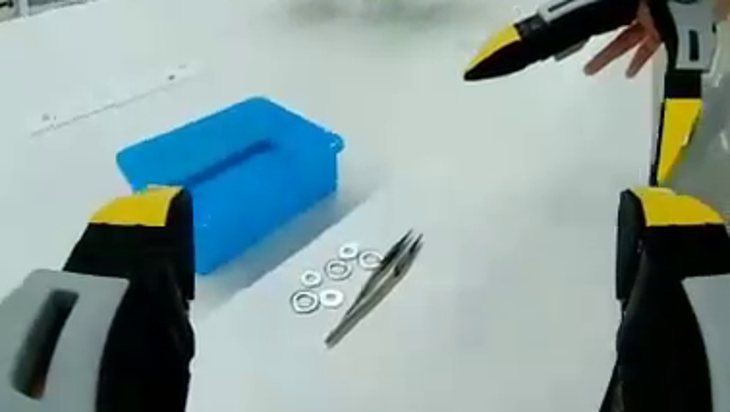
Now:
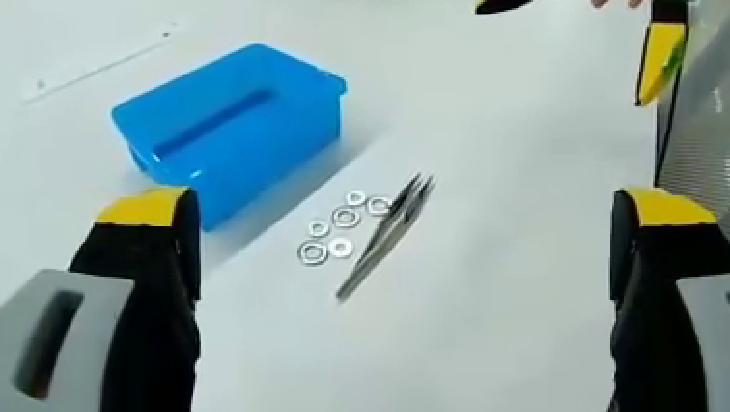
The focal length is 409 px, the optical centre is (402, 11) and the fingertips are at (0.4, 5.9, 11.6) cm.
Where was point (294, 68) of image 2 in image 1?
[294, 123]
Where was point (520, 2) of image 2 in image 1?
[511, 70]
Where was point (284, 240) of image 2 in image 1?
[278, 288]
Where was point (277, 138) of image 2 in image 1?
[274, 189]
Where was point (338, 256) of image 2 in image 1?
[329, 305]
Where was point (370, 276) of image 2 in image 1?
[359, 325]
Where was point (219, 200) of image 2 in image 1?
[216, 245]
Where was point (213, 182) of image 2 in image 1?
[212, 227]
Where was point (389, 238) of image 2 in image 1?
[379, 290]
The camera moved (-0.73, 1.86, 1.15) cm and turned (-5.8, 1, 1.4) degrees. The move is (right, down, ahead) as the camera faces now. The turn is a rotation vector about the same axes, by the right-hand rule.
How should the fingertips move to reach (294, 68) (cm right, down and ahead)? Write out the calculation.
Match in image 1: (294, 123)
Lens distortion: too large to triangulate
Depth ≈ 35.6 cm
Right of the camera ≈ -9.7 cm
Down from the camera ≈ 5.1 cm
From the fingertips = (right, down, depth) − fingertips = (-9.7, 5.1, 35.6) − (0.4, 5.9, 11.6) = (-10.1, -0.8, 24.0) cm
Between the fingers? no
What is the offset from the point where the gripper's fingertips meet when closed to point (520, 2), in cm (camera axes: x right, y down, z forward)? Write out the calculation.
Match in image 1: (511, 70)
Lens distortion: too large to triangulate
Depth ≈ 29.0 cm
Right of the camera ≈ 8.6 cm
Down from the camera ≈ -0.6 cm
From the fingertips = (right, down, depth) − fingertips = (8.6, -0.6, 29.0) − (0.4, 5.9, 11.6) = (8.2, -6.5, 17.4) cm
Between the fingers? no
